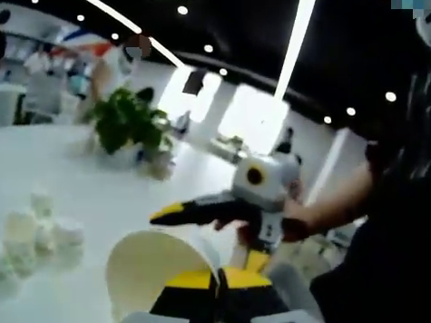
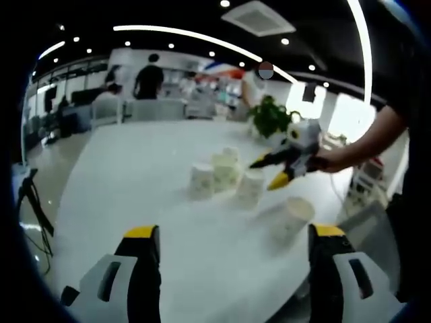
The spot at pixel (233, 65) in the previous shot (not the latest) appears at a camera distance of 4.32 metres.
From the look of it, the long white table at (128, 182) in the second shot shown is 0.34 metres from the camera.
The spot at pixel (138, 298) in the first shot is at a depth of 0.09 metres.
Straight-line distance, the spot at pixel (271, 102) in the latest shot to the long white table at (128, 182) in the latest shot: 0.89 metres.
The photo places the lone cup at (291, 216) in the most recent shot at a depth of 0.25 metres.
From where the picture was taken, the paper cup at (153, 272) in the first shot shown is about 0.10 metres away.
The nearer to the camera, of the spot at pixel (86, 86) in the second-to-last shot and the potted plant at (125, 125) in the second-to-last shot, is the potted plant at (125, 125) in the second-to-last shot.
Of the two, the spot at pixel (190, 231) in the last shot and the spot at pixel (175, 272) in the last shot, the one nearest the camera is the spot at pixel (175, 272) in the last shot.
